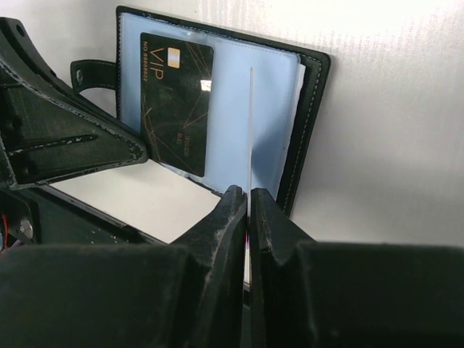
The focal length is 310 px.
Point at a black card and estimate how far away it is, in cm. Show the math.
Location: (176, 68)
Edge pixels: (168, 164), (177, 39)
Apparent size = sqrt((177 - 168)^2 + (164 - 39)^2) = 125 px
Actual size ≈ 8.4 cm
Depth = focal length * actual size / apparent size = 310 * 8.4 / 125 = 20.8 cm
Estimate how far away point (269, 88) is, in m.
0.17
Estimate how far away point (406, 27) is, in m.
0.13
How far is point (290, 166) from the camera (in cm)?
17.5
